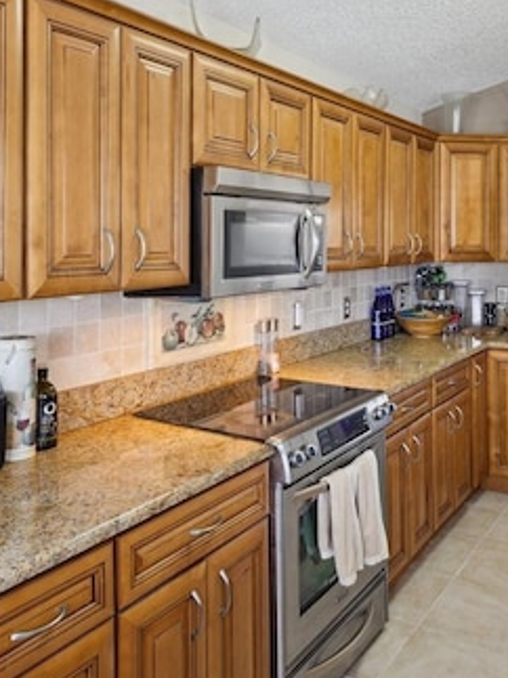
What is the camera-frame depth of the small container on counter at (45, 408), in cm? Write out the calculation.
Edge pixels: (46, 367), (46, 450)
Real size across the view ≈ 25.3 cm
Apparent size = 450 - 367 = 83 px
Focal length ≈ 660 px
Distance = focal length * real size / apparent size = 660 * 25.3 / 83 = 201.2 cm
